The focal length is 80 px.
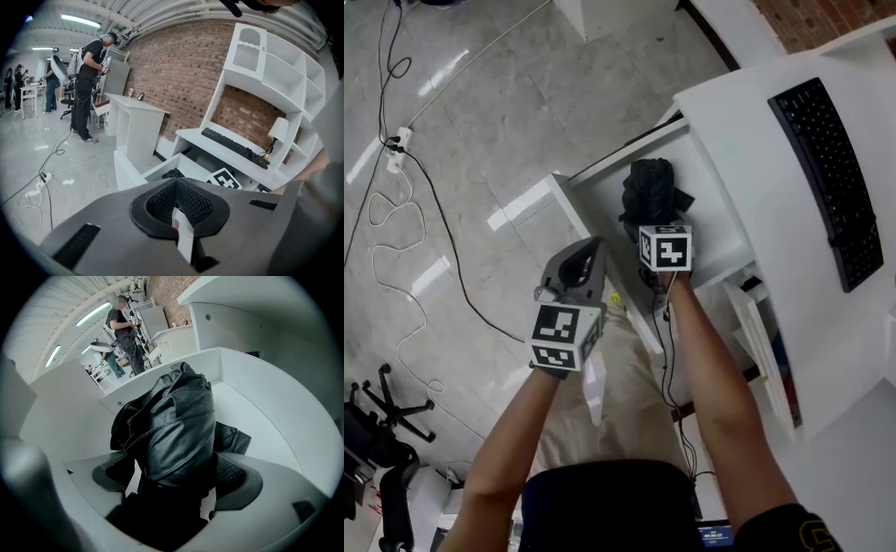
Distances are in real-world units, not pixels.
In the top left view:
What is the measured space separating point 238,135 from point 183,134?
0.663 m

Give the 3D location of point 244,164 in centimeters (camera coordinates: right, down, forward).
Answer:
(28.0, 10.6, 24.7)

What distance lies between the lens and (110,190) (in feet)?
1.974

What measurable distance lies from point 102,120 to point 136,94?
109.8cm

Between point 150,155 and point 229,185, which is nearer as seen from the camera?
point 229,185

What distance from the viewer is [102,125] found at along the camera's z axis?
160.2 centimetres

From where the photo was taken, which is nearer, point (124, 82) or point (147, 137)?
point (147, 137)

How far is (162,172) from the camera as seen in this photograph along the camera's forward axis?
12.54 inches

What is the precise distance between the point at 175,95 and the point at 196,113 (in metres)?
0.406

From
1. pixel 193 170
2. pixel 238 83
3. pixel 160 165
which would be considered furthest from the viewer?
pixel 238 83

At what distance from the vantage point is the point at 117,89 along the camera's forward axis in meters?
1.624

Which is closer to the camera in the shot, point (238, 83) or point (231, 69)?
point (231, 69)

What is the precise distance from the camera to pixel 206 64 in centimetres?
75.4

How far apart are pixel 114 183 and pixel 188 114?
3.769ft

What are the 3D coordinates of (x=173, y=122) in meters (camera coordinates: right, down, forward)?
(0.026, -0.217, 1.136)

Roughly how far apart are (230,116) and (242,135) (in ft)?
0.754

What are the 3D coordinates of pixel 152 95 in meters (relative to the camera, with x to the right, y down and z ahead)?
(-0.332, -0.717, 1.299)

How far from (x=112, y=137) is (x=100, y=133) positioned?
0.253 meters

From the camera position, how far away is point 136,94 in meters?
1.571

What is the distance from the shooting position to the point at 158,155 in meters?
1.322

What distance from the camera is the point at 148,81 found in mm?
1322

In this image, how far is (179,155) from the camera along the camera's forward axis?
0.406m

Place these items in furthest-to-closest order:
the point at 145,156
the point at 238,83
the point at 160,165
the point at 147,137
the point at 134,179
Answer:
1. the point at 145,156
2. the point at 147,137
3. the point at 238,83
4. the point at 160,165
5. the point at 134,179
